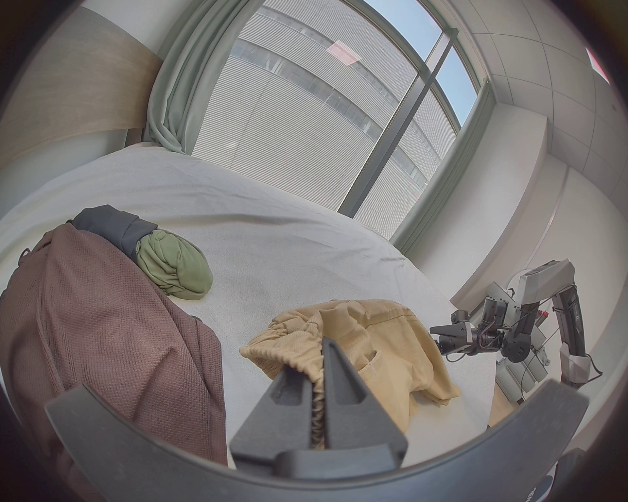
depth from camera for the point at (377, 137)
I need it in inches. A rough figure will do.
50 in

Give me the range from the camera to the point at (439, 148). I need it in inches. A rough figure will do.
56 in

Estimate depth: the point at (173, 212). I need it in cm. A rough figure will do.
32 cm

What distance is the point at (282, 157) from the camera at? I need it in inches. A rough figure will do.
43 in

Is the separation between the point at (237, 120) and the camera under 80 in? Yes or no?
Yes

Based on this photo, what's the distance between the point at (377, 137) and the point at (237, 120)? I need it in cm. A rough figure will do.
113 cm

